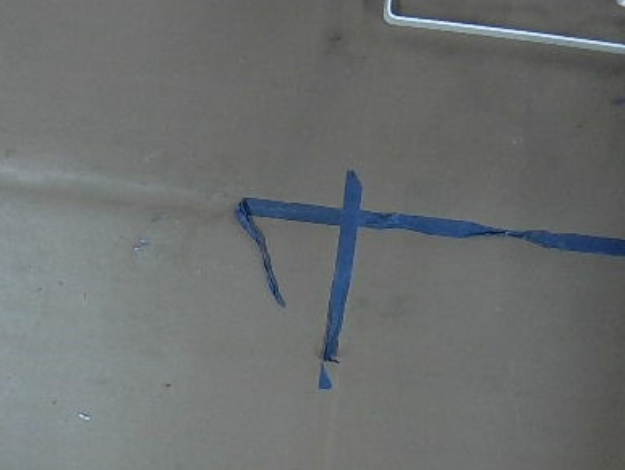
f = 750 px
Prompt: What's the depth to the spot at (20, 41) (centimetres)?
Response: 42.0cm

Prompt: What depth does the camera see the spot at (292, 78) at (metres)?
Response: 0.432m

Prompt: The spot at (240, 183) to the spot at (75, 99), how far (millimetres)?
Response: 105mm

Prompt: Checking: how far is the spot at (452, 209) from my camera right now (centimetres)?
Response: 44.4cm

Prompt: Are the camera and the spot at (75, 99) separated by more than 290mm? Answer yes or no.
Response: yes

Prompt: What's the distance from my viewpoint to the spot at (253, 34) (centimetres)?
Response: 42.9cm

